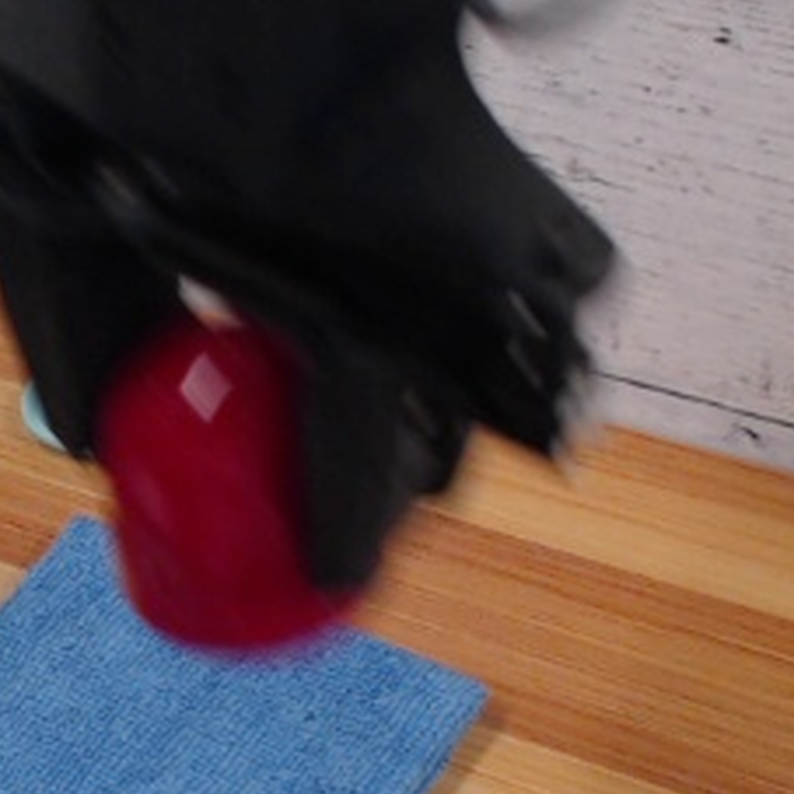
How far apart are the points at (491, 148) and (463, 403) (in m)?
0.031
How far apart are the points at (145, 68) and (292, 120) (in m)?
0.019
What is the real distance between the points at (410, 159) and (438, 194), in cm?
0.7
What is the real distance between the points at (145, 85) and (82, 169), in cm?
3.3
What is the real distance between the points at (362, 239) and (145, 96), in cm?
3.1
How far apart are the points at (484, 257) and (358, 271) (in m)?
0.028
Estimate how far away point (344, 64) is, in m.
0.248
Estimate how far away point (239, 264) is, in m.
0.274
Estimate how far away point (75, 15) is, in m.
0.274
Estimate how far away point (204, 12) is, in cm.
23.5
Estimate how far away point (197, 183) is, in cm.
25.4
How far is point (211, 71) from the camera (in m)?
0.241
